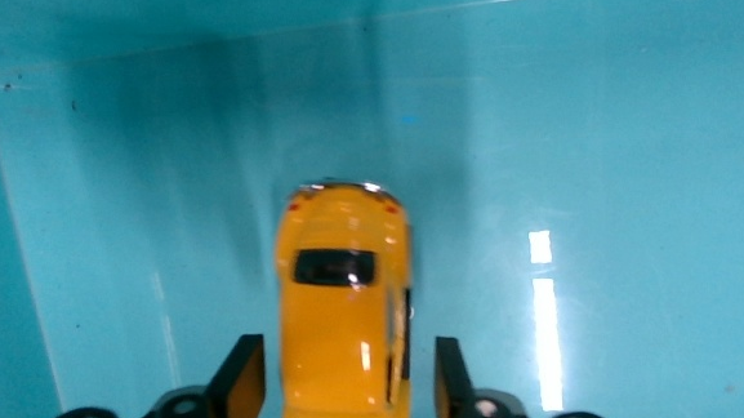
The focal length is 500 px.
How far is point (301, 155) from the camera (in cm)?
18.5
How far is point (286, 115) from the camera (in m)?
0.183
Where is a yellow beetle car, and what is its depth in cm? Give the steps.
Position in the image: (343, 244)
Edge pixels: (282, 325), (408, 324)
Size in pixels = sqrt((408 - 282)^2 + (325 - 324)^2) = 126 px
True size: about 3.7 cm
Distance = focal length * true size / size in pixels = 500 * 3.7 / 126 = 14.7 cm
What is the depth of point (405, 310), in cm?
15.9
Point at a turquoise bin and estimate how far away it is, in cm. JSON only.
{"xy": [543, 53], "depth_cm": 17.3}
